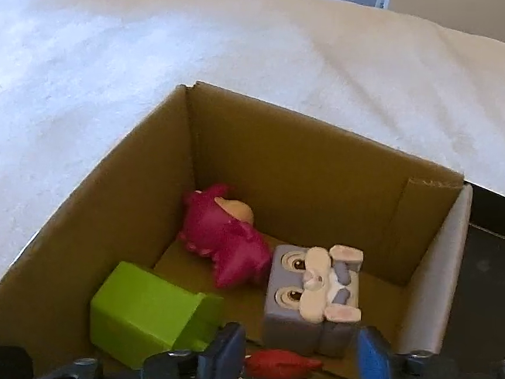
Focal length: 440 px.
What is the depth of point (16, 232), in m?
0.264
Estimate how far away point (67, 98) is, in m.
0.378
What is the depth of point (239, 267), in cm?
22.6
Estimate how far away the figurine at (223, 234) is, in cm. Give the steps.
Real size ≈ 6.5 cm
Edges: (191, 193), (261, 283)
Size in pixels = √((261 − 191)² + (283 − 193)²) = 114 px
Distance from the camera = focal length × real size ÷ size in pixels = 440 × 6.5 ÷ 114 = 25.1 cm
